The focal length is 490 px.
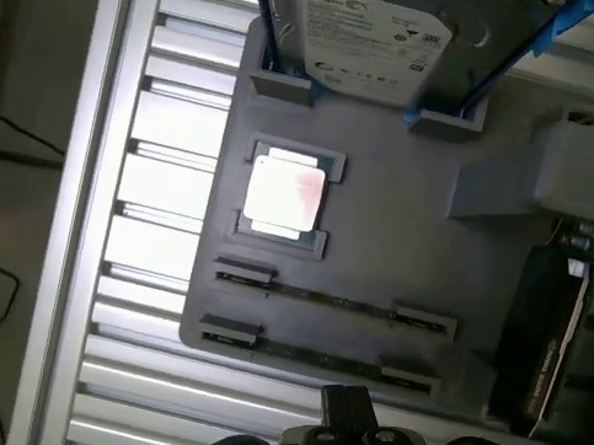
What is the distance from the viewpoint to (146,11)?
12.17 inches

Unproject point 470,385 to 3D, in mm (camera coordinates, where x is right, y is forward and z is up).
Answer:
(107, 288, -100)

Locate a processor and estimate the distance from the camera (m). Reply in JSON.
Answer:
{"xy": [285, 194], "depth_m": 0.283}

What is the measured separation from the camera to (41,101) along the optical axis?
1138 mm

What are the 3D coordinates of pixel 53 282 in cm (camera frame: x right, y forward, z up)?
(-15.5, 30.9, -3.8)

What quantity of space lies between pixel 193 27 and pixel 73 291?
186 millimetres

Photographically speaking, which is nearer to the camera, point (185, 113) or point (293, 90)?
point (293, 90)

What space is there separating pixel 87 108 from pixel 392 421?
0.276 metres

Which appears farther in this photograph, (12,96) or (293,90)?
(12,96)

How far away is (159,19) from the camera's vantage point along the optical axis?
0.312m

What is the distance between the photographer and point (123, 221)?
0.310 metres

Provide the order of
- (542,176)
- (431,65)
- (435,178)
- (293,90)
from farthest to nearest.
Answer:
(435,178) → (293,90) → (431,65) → (542,176)

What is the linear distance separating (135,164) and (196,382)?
0.477 ft

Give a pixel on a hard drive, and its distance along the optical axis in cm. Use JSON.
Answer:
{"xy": [407, 28], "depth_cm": 18.9}

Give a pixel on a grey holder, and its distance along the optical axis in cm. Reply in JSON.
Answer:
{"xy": [493, 263], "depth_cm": 29.0}

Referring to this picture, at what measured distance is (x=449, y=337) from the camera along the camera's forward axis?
271 millimetres

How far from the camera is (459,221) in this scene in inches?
11.47

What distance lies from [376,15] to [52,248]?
243mm

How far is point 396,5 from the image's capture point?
0.574 feet

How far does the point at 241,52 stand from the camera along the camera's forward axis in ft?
1.004
